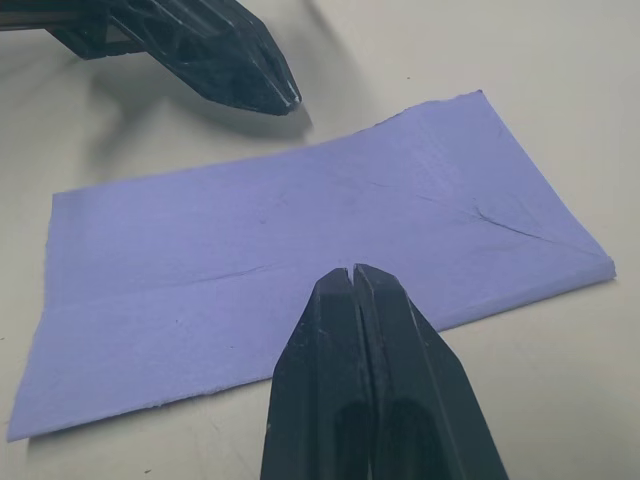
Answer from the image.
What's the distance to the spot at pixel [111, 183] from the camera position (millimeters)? 136 millimeters.
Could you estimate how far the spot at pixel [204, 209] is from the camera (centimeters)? 12.2 centimeters.
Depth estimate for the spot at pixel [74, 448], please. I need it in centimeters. 8.9 centimeters.
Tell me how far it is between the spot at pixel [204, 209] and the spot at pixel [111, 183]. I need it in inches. 1.6 inches.
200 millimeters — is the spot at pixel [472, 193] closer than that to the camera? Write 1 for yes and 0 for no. 1
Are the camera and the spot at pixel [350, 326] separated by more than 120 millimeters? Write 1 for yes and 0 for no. 0
